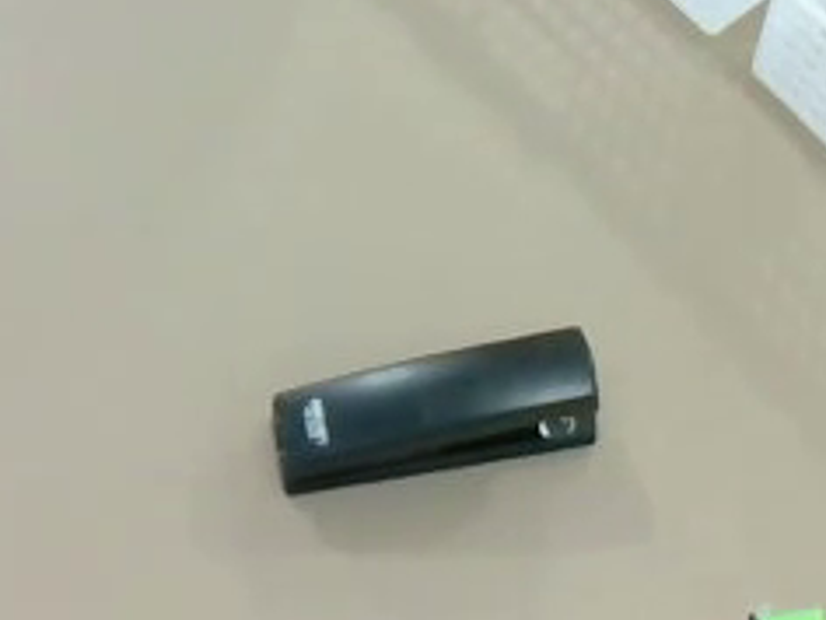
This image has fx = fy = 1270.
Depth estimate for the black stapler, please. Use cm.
Roughly 43.4 cm.

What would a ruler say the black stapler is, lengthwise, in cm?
Roughly 11.4 cm.

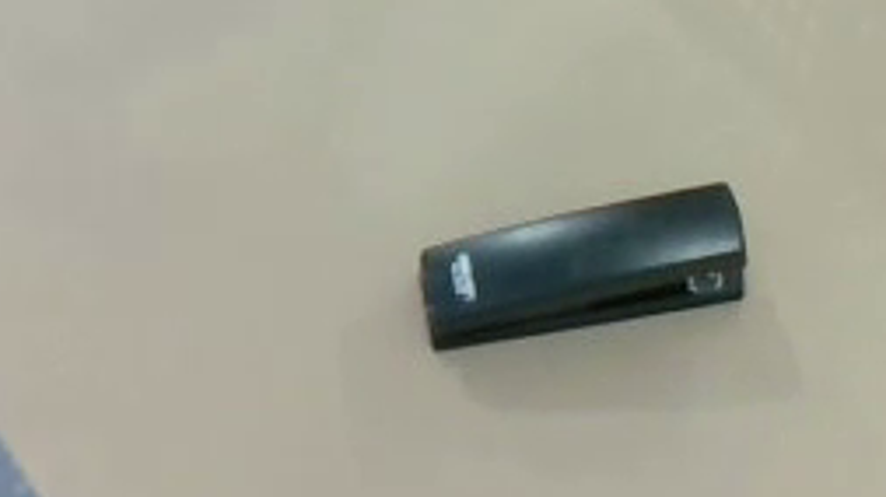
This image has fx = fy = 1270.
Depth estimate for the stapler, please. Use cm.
Roughly 43.4 cm.

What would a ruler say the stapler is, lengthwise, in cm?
Roughly 11.4 cm.

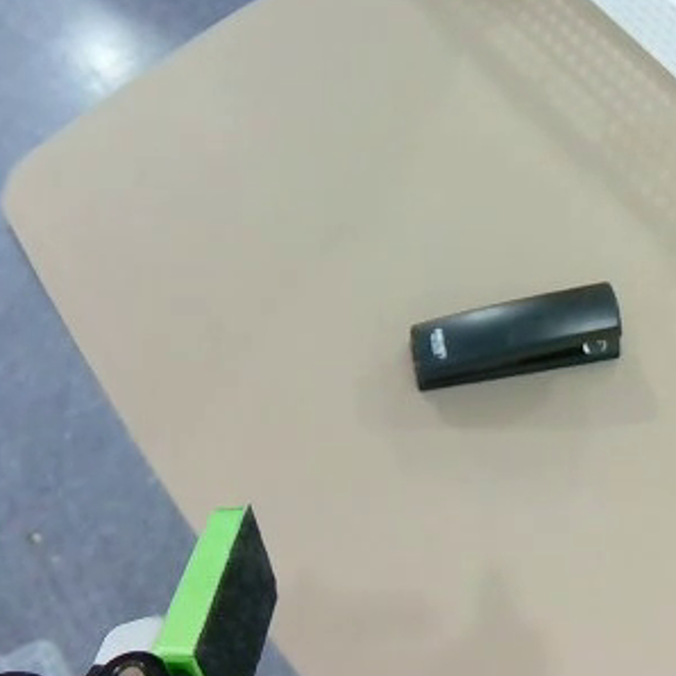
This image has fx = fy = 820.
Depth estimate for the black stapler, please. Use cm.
Roughly 43.4 cm.

